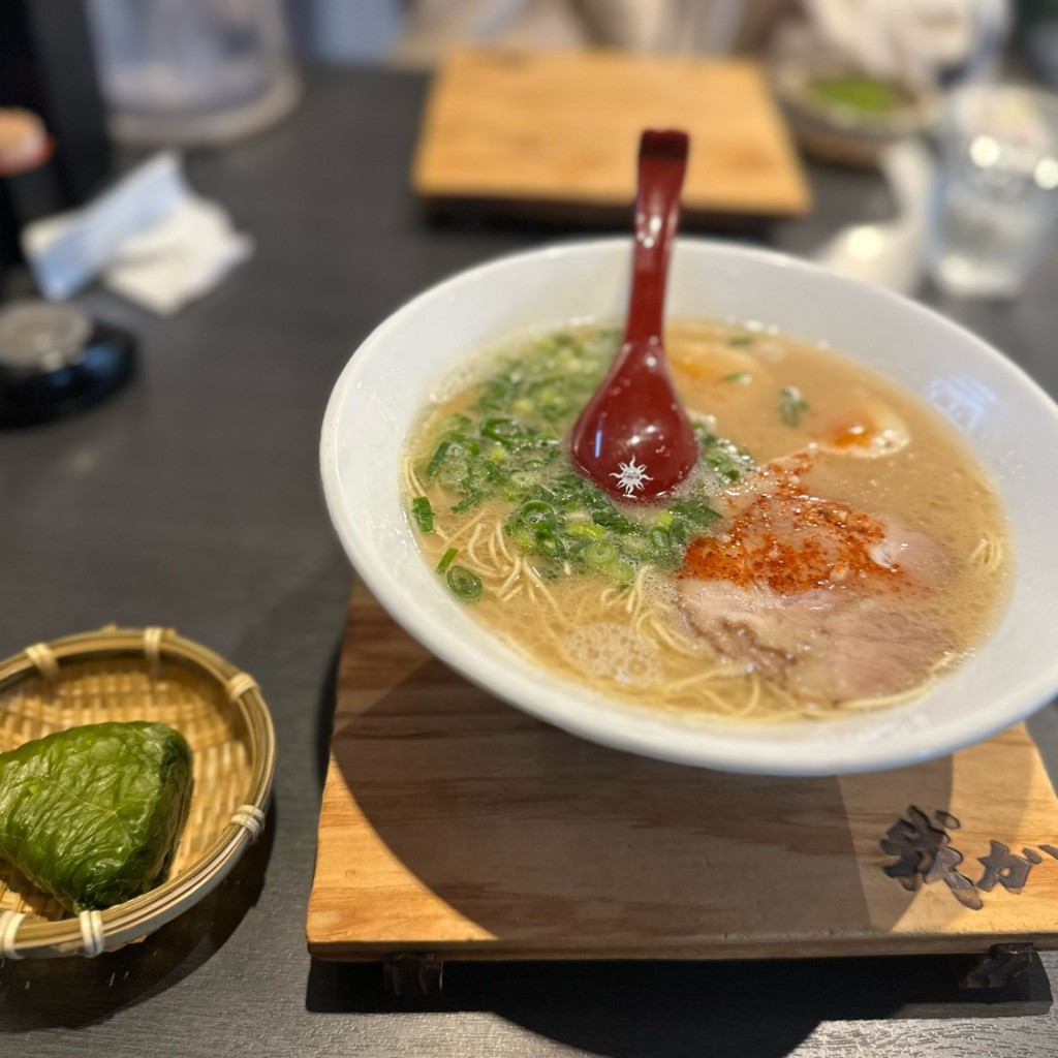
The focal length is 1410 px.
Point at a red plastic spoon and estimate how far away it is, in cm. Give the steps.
Pixel: (638, 378)
Endpoints: (628, 498), (663, 133)
Size in pixels = sqrt((663 - 628)**2 + (498 - 133)**2) = 367 px
Actual size ~ 13.2 cm
Distance from the camera = focal length * actual size / size in pixels = 1410 * 13.2 / 367 = 50.7 cm
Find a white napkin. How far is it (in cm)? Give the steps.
Pixel: (138, 241)
Endpoints: (25, 250), (249, 237)
Size in pixels = sqrt((249 - 25)**2 + (250 - 237)**2) = 224 px
Actual size ~ 11.3 cm
Distance from the camera = focal length * actual size / size in pixels = 1410 * 11.3 / 224 = 71.1 cm
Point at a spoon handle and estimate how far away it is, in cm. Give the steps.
Pixel: (654, 227)
Endpoints: (642, 340), (666, 130)
Size in pixels = sqrt((666 - 642)**2 + (340 - 130)**2) = 211 px
Actual size ~ 8.1 cm
Distance from the camera = focal length * actual size / size in pixels = 1410 * 8.1 / 211 = 54.1 cm
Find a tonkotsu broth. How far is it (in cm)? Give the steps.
Pixel: (645, 596)
Endpoints: (415, 520), (1004, 516)
Size in pixels = sqrt((1004 - 415)**2 + (520 - 516)**2) = 589 px
Actual size ~ 20.0 cm
Distance from the camera = focal length * actual size / size in pixels = 1410 * 20.0 / 589 = 47.9 cm
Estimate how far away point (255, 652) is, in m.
0.520
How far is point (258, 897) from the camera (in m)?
0.445
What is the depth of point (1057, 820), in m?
0.451
